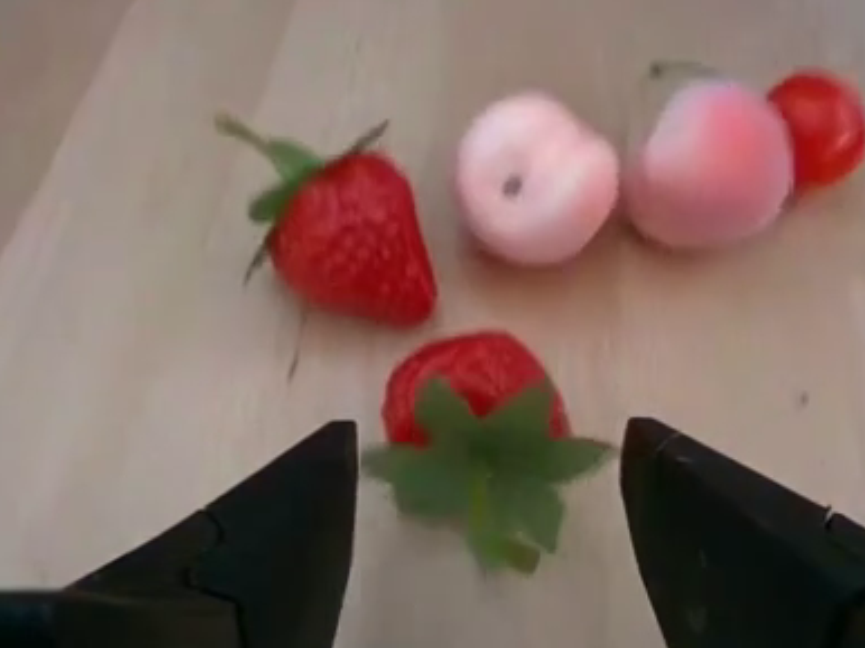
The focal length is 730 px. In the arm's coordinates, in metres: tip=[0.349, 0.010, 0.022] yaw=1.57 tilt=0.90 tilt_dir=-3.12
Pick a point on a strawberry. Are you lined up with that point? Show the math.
Strawberry: at (341, 243)
Spot straight below the gripper: (486, 466)
Offset right in the image ≈ -0.025 m
Offset up in the image ≈ 0.043 m
Image right, in the arm's axes = (cos(yaw), sin(yaw)) = (cos(1.57), sin(1.57)) = (0.001, 1.000)
Image up, in the arm's axes = (-sin(yaw), cos(yaw)) = (-1.000, 0.001)
Move = offset right × image right + offset up × image up = -0.025 × (0.001, 1.000) + 0.043 × (-1.000, 0.001) = (-0.043, -0.025) m
Target = tip + move = (0.349, 0.010) + (-0.043, -0.025) = (0.306, -0.015) m
Distance to move = √((-0.043)² + (-0.025)²) = 0.050 m
Lined up (within 0.02 m)? 0.050 ≥ 0.02, so no
